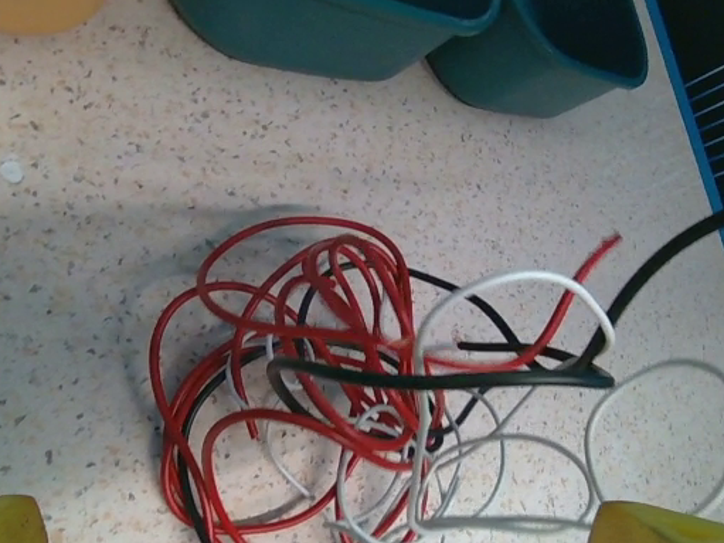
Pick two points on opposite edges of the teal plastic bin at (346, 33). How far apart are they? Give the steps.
True size ≈ 12.2 cm
Edge pixels: (197, 34), (475, 34)
Size in the image = 475 - 197 = 278 px
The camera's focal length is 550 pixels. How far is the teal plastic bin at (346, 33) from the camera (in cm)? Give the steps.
Distance from the camera = focal length · true size / size in the image = 550 · 12.2 / 278 = 24.1 cm
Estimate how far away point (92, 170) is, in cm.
19.8
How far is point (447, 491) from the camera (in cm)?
26.0
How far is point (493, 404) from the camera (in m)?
0.295
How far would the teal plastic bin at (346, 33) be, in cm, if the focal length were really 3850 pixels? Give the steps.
Distance from the camera = focal length · true size / size in the image = 3850 · 12.2 / 278 = 169.0 cm
